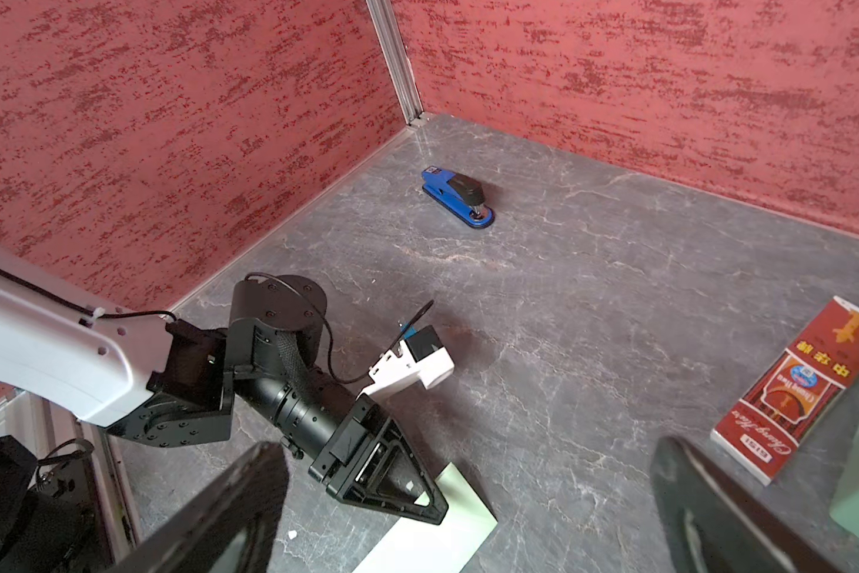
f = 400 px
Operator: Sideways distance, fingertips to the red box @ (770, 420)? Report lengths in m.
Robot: 0.257 metres to the right
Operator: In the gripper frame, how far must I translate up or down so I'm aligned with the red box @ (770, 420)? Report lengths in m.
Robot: 0.189 metres down
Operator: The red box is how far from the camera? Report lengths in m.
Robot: 0.333 metres
